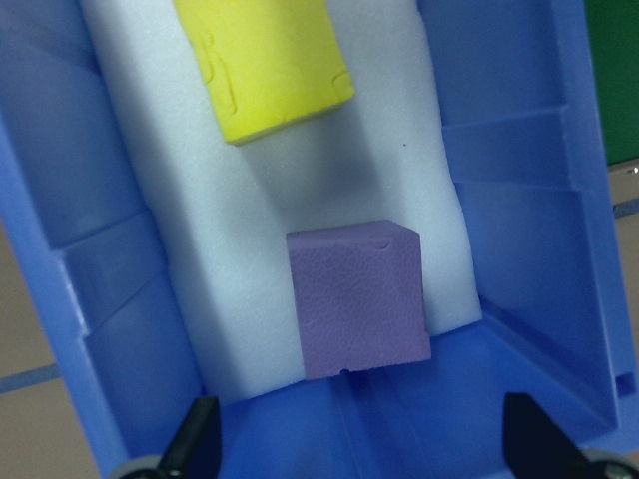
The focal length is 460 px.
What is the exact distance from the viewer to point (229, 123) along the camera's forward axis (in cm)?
19.2

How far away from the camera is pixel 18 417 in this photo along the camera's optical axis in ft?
0.981

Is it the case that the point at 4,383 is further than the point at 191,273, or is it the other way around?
the point at 4,383

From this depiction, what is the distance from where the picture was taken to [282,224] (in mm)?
258

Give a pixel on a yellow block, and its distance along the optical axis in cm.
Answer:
(266, 61), 19.0 cm

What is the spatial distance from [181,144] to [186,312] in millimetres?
93

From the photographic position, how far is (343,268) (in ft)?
0.670

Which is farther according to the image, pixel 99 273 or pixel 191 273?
pixel 191 273

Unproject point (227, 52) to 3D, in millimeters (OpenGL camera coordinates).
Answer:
(-39, 76, -188)

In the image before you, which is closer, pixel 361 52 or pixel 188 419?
pixel 188 419

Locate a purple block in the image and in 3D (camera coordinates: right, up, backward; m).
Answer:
(357,300), at (0.015, -0.027, -0.207)

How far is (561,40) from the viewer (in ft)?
0.513

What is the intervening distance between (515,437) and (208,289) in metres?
0.178

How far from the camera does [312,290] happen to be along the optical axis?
205mm

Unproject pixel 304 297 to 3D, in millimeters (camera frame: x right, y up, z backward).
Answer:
(-9, -26, -205)

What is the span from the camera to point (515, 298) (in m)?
0.238

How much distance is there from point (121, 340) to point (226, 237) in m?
0.088

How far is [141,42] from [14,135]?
0.356 ft

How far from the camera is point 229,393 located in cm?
26.9
